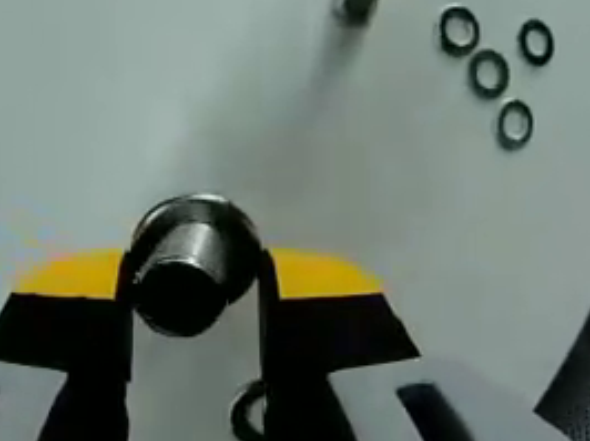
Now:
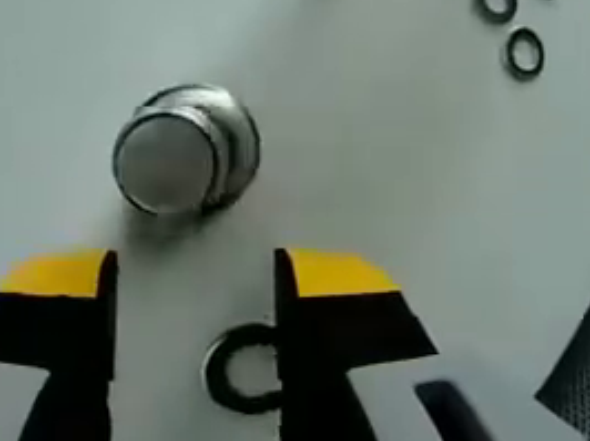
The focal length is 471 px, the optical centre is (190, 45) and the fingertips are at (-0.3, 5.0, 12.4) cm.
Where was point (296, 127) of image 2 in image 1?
[296, 205]
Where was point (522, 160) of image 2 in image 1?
[509, 221]
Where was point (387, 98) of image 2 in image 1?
[382, 176]
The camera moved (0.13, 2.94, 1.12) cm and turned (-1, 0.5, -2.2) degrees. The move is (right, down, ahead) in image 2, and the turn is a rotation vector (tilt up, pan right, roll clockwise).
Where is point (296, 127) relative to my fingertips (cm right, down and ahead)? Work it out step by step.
In image 1: (296, 205)
Lens distortion: too large to triangulate
Estimated depth ≈ 14.0 cm
Right of the camera = (x - centre x) · depth / focal length = (296 - 190) · 14.0 / 471 = 3.2 cm
Down from the camera = (y - centre y) · depth / focal length = (127 - 45) · 14.0 / 471 = 2.4 cm
Offset = (right, down, depth) - fingertips = (3.2, 2.4, 14.0) - (-0.3, 5.0, 12.4) = (3.5, -2.6, 1.6) cm
Is that point where the fingertips would close? no
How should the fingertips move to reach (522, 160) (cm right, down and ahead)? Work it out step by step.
In image 1: (509, 221)
Lens distortion: too large to triangulate
Estimated depth ≈ 13.1 cm
Right of the camera ≈ 11.6 cm
Down from the camera ≈ 4.0 cm
Offset = (right, down, depth) - fingertips = (11.6, 4.0, 13.1) - (-0.3, 5.0, 12.4) = (11.9, -1.0, 0.7) cm
Is that point where the fingertips would close? no
